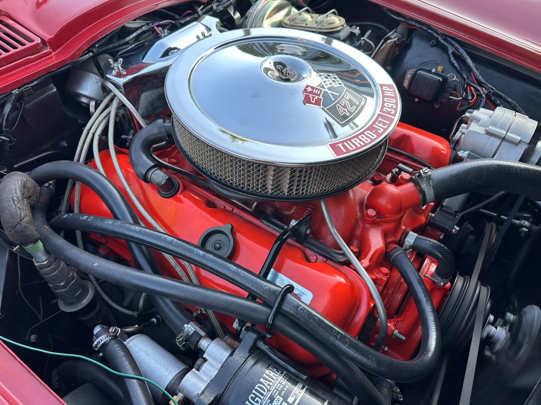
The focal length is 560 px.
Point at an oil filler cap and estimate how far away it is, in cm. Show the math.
Position in the image: (218, 240)
Endpoints: (199, 239), (234, 240)
Size in the image = √((234 − 199)² + (240 − 239)²) = 35 px
Real size ≈ 5.8 cm
Depth = focal length × real size / size in the image = 560 × 5.8 / 35 = 92.8 cm
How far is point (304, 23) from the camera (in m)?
1.356
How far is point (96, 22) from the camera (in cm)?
107.5
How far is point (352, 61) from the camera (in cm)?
98.3
